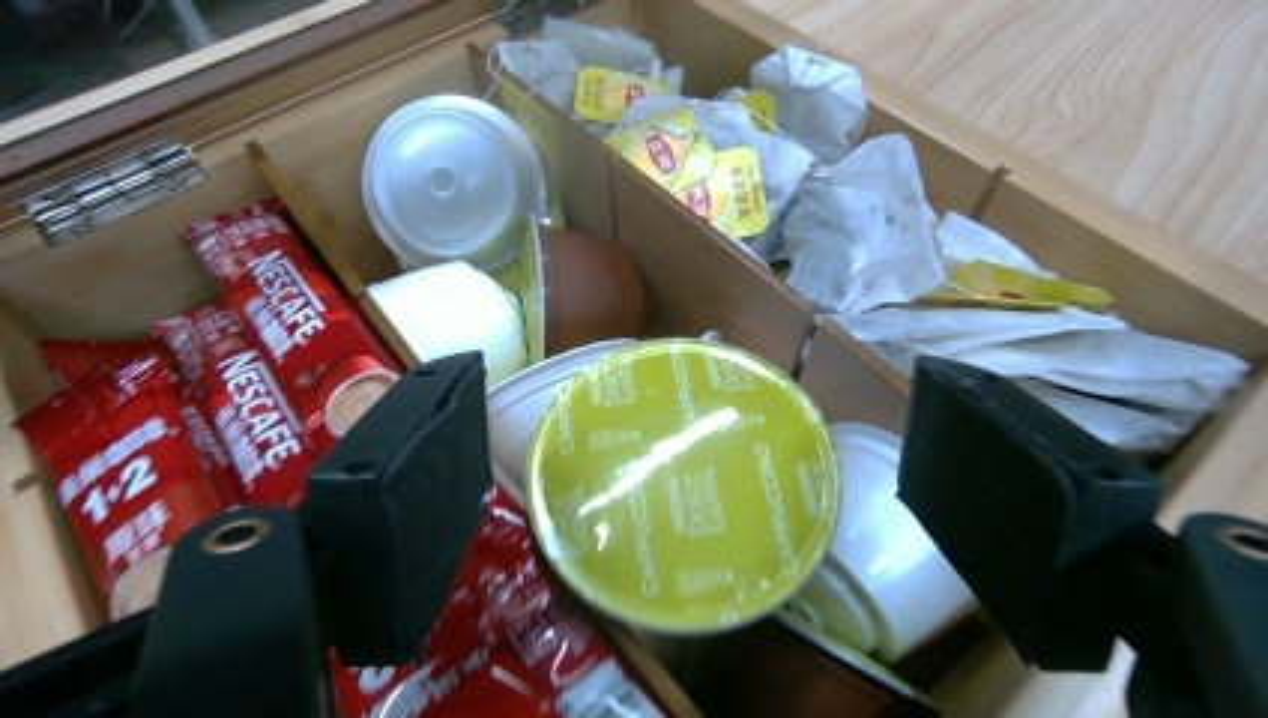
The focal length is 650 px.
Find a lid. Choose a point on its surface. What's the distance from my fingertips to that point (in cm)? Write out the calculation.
Where the fingertips would meet: at (689, 402), depth ≈ 11.4 cm
Lid: at (683, 486), depth ≈ 10.6 cm
Forward = object depth - fingertip depth = 10.6 - 11.4 = -0.8 cm
Right of the fingertips ≈ -0.2 cm
Down from the fingertips ≈ 1.3 cm
Distance = √(forward² + right² + down²) = √((-0.8)² + (-0.2)² + 1.3²) = 1.5 cm
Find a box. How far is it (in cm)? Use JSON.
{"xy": [94, 288], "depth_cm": 16.8}
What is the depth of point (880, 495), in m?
0.128
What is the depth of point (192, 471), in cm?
11.9
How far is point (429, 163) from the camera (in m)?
0.166
